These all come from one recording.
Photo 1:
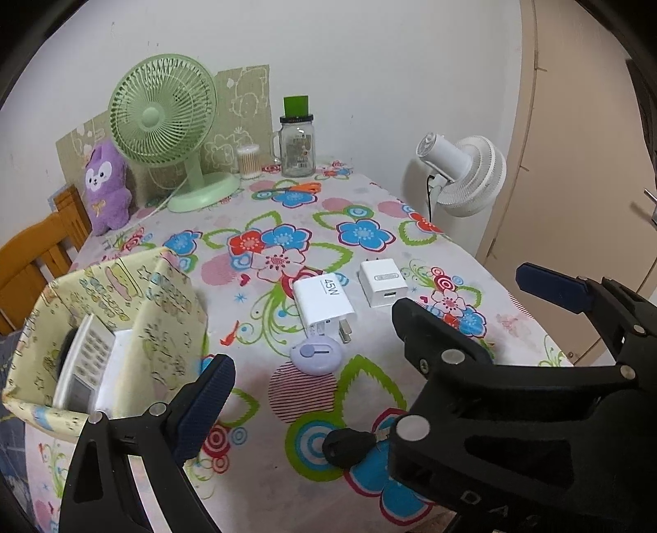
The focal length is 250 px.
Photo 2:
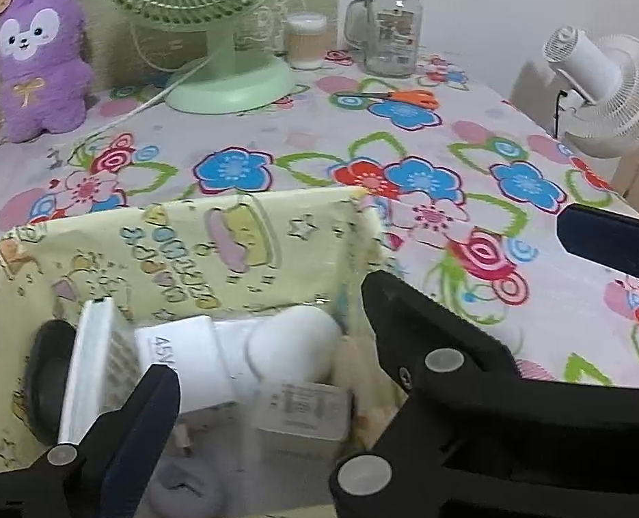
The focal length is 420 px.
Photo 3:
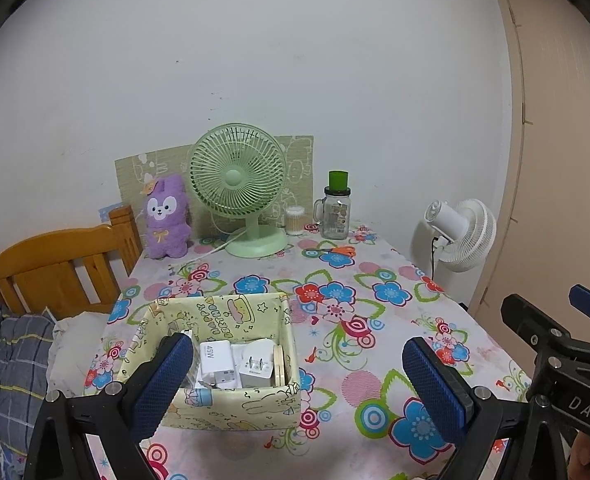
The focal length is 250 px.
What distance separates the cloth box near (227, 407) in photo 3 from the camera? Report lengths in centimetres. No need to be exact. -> 19 cm.
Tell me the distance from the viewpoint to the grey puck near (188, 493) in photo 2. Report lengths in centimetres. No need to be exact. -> 18 cm.
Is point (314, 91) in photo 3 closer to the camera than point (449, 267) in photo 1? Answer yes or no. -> No.
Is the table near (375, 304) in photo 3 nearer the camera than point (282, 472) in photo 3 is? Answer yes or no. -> No.
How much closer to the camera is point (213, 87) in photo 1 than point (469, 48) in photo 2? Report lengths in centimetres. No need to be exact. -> 43 cm.
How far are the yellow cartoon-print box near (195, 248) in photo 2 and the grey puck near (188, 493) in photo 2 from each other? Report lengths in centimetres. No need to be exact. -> 13 cm.
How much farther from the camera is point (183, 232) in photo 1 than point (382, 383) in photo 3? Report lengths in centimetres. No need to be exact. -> 8 cm.
